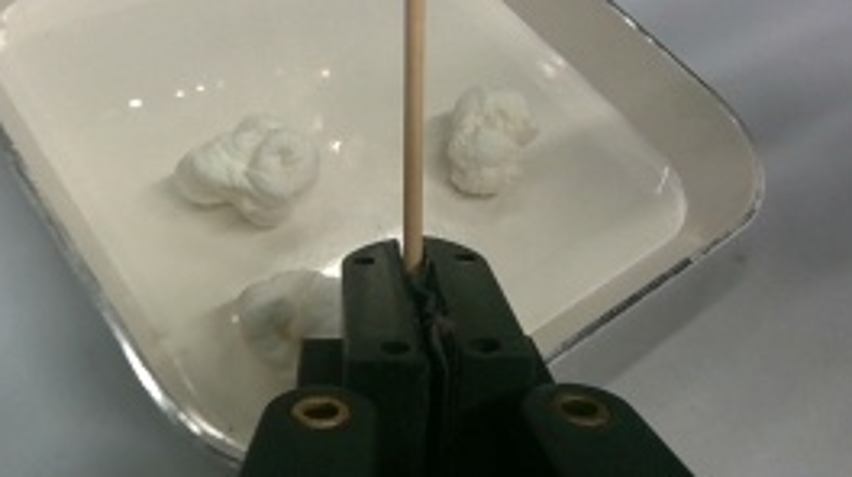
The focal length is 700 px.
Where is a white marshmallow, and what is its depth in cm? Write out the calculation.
Position in the image: (250, 172)
Opposite edges: (201, 145), (300, 194)
Size in the image = √((300 - 201)² + (194 - 145)²) = 110 px
Real size ≈ 2.3 cm
Depth = focal length · real size / size in the image = 700 · 2.3 / 110 = 14.6 cm
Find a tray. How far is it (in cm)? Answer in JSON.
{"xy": [150, 14], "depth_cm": 17.5}
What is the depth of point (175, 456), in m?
0.123
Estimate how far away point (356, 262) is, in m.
0.105
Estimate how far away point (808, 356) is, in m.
0.159
